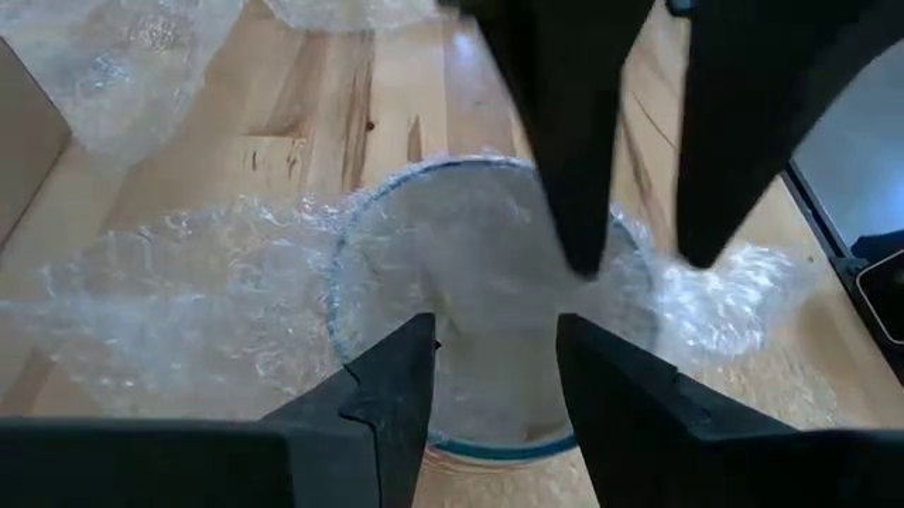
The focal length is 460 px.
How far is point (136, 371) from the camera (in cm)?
19.0
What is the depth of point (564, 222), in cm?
11.1
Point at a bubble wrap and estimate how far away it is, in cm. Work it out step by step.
Pixel: (212, 309)
Edge pixels: (48, 266), (774, 321)
Apparent size = √((774 - 48)² + (321 - 266)²) = 728 px
Physical size ≈ 35.1 cm
Distance = focal length × physical size / apparent size = 460 × 35.1 / 728 = 22.2 cm
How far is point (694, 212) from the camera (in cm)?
12.4
